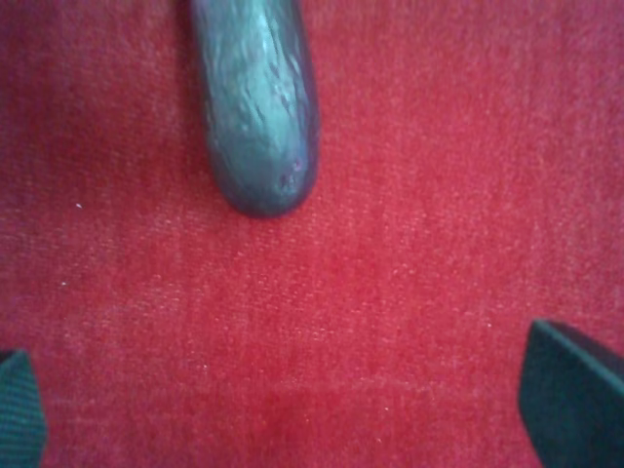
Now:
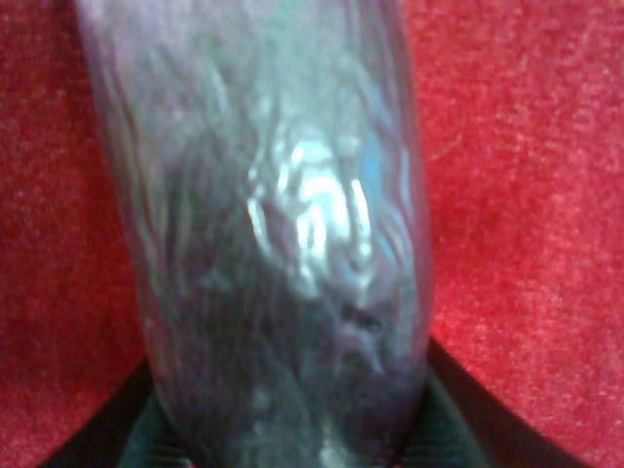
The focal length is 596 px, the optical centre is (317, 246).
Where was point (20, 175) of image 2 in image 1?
[151, 84]
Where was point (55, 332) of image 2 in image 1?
[157, 164]
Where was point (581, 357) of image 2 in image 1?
[419, 189]
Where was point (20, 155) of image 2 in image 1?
[152, 74]
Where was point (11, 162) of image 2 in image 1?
[147, 77]
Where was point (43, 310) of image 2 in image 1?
[153, 151]
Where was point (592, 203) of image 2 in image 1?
[409, 102]
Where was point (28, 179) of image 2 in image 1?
[154, 85]
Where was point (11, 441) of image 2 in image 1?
[128, 227]
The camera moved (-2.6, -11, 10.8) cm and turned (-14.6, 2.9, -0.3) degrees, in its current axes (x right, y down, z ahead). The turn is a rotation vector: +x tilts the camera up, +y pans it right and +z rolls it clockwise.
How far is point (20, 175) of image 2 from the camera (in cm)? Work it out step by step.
In image 1: (151, 84)
Lens distortion: small
Without the rotation = (151, 84) rotated by (14.6, -2.9, 0.3) degrees = (98, -101)
Disparity in y = -101 - 175 = -276 px
Pixels from centre = -101 - 246 = -347 px
Depth = (focal length * move down - pixels from centre * move ahead) / disparity = (596 * (-11) - (-347) * 10.8) / (-276) = (-6556 - (-3747.6)) / (-276) = -2808.4 / (-276) = 10.2 cm
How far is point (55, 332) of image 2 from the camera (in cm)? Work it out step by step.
In image 1: (157, 164)
Lens distortion: small
Without the rotation = (157, 164) rotated by (14.6, -2.9, 0.3) degrees = (112, -4)
Disparity in y = -4 - 332 = -336 px
Pixels from centre = -4 - 246 = -250 px
Depth = (focal length * move down - pixels from centre * move ahead) / disparity = (596 * (-11) - (-250) * 10.8) / (-336) = (-6556 - (-2700)) / (-336) = -3856 / (-336) = 11.5 cm
